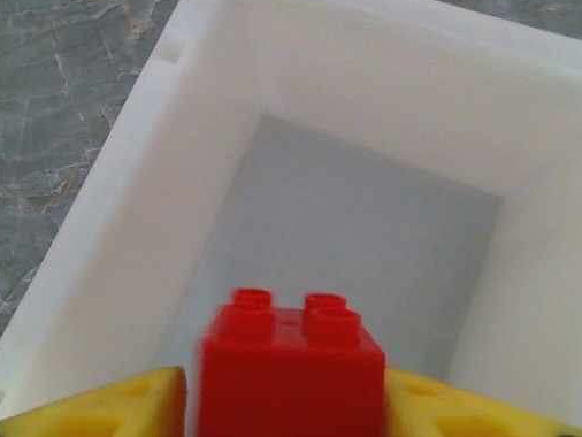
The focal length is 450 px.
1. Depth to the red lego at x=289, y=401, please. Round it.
7 cm.
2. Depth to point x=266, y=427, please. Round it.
7 cm.
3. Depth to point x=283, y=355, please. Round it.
7 cm.
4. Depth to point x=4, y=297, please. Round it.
18 cm.
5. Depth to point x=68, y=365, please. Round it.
11 cm.
